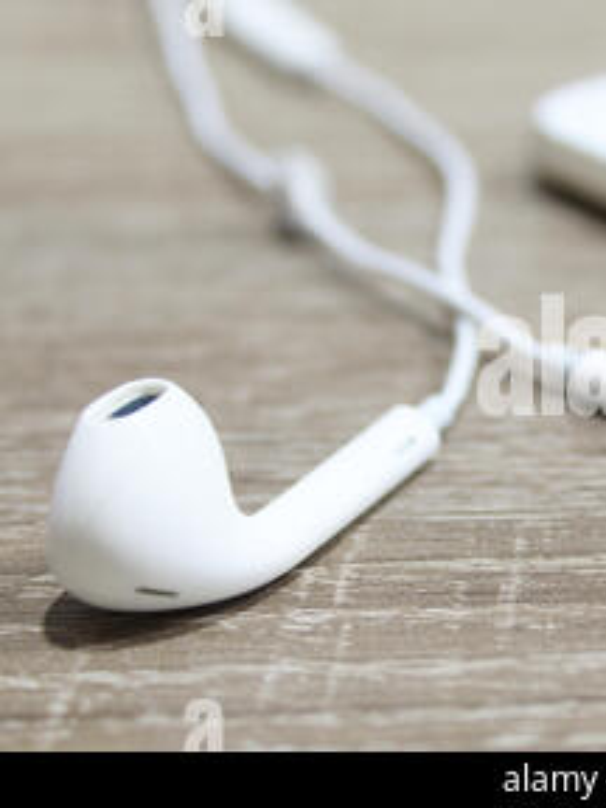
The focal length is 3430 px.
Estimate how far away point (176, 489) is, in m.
0.273
